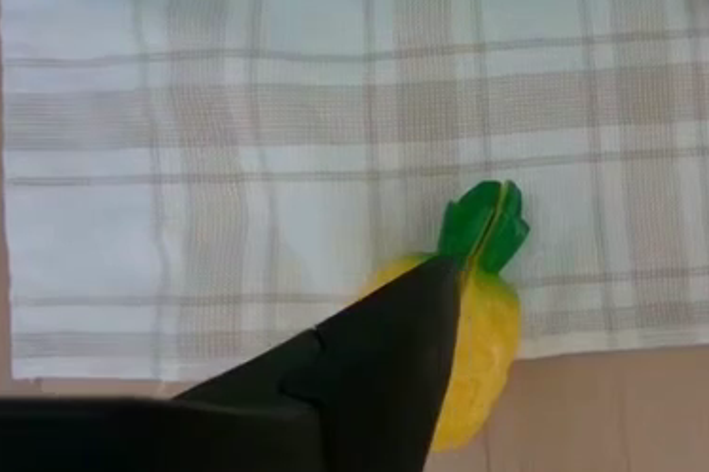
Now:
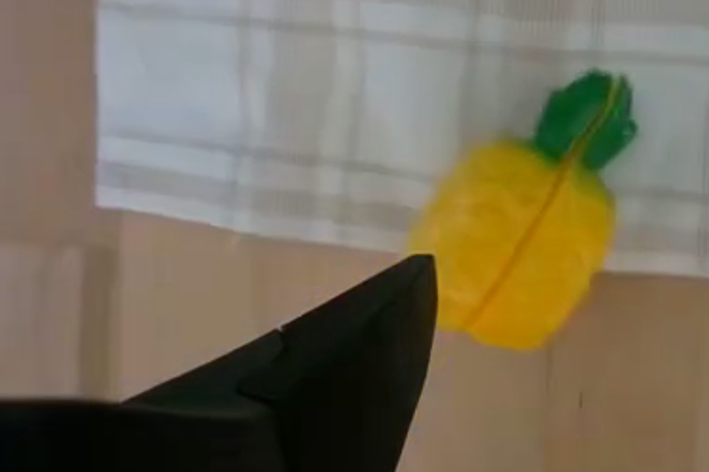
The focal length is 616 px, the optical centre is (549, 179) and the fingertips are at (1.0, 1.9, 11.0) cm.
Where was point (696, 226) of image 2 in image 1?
[599, 304]
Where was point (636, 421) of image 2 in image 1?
out of view
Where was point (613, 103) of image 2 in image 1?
[504, 206]
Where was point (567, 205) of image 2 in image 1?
[473, 307]
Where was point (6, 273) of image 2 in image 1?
out of view
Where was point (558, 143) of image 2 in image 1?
[459, 250]
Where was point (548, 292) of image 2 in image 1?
[468, 391]
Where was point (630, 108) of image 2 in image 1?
[520, 209]
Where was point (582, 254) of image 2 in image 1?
[493, 351]
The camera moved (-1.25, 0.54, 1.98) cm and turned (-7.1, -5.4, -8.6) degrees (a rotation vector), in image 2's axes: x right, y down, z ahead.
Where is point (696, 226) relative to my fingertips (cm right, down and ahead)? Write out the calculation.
In image 1: (599, 304)
Lens distortion: small
Corrected for the turn = (599, 304) rotated by (7.1, 5.4, 8.6) degrees = (643, 238)
Parallax in x = 643 - 696 = -53 px
Pixels from centre = 643 - 549 = 94 px
Depth = (focal length · move right - pixels from centre · move ahead) / parallax = (616 · (-1.25) - 94 · 1.98) / (-53) = (-770 - 186.12) / (-53) = -956.12 / (-53) = 18.0 cm
Right of the camera = (x - centre x) · depth / focal length = (696 - 549) · 18.0 / 616 = 4.3 cm
Down from the camera = (y - centre y) · depth / focal length = (226 - 179) · 18.0 / 616 = 1.4 cm
Offset = (right, down, depth) - fingertips = (4.3, 1.4, 18.0) - (1.0, 1.9, 11.0) = (3.3, -0.5, 7.0) cm
Would closing now pinch that exact spot? no
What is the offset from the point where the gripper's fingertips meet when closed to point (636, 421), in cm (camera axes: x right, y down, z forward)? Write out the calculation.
In image 1: out of view, so can't triangulate
Depth ≈ 18.6 cm
Right of the camera = (x - centre x) · depth / focal length = (636 - 549) · 18.6 / 616 = 2.6 cm
Down from the camera = (y - centre y) · depth / focal length = (421 - 179) · 18.6 / 616 = 7.3 cm
Offset = (right, down, depth) - fingertips = (2.6, 7.3, 18.6) - (1.0, 1.9, 11.0) = (1.6, 5.4, 7.6) cm
Would closing now pinch that exact spot? no
